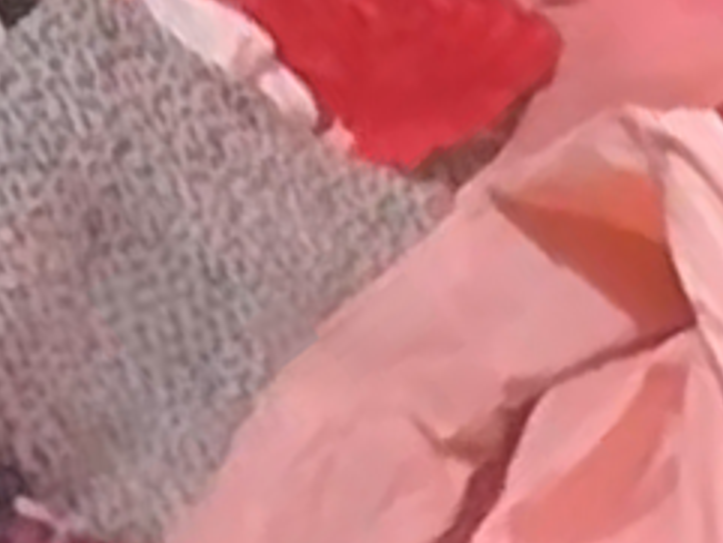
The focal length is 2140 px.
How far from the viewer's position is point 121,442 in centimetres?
73.6

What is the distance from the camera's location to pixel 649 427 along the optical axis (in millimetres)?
675

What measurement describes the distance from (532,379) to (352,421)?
0.205ft

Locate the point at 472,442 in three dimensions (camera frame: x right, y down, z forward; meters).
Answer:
(0.036, 0.056, 0.708)

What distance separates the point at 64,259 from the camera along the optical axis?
749 millimetres

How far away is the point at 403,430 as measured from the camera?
0.705 metres

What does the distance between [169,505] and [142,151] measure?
0.425 feet

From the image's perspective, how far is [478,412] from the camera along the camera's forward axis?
71.4 cm

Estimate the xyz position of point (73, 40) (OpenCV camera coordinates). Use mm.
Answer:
(-100, -81, 782)

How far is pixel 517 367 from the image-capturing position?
722mm

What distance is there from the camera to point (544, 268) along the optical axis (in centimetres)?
73.3

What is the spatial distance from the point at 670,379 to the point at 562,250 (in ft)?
0.210

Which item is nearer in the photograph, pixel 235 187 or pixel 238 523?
pixel 238 523

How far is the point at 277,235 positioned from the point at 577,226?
136 millimetres

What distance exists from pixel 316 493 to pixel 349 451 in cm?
1.7

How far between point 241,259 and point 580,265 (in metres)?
0.137

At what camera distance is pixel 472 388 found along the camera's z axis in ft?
2.350

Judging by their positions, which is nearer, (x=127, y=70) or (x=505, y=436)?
(x=505, y=436)

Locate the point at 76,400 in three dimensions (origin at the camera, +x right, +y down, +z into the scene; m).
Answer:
(-0.094, 0.043, 0.735)

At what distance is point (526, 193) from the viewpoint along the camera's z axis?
0.720 meters
